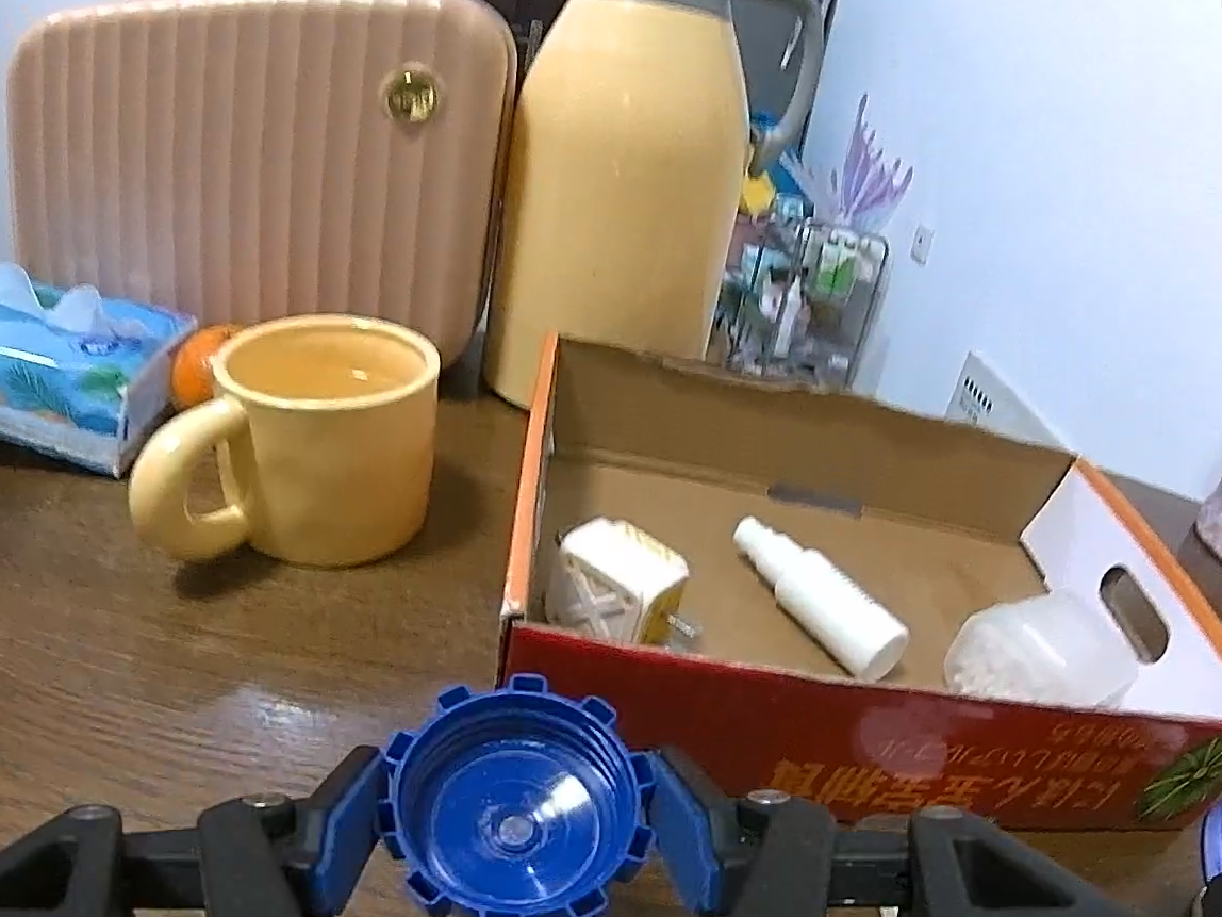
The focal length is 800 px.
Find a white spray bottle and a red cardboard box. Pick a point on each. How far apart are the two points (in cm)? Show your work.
White spray bottle: pixel (819, 593), depth ~ 32.0 cm
Red cardboard box: pixel (843, 740), depth ~ 22.1 cm
Difference across the image ~ 5.0 cm
Depth difference = 32.0 - 22.1 = 9.9 cm
Straight-line distance = sqrt(difference across the image**2 + depth difference**2) = sqrt(5.0**2 + 9.9**2) = 11.1 cm
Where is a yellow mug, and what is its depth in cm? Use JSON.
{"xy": [319, 454], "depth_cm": 29.5}
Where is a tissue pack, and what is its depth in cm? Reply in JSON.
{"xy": [45, 367], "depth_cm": 32.6}
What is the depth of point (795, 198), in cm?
210.6
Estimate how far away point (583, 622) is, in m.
0.30
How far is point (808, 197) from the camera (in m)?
2.10
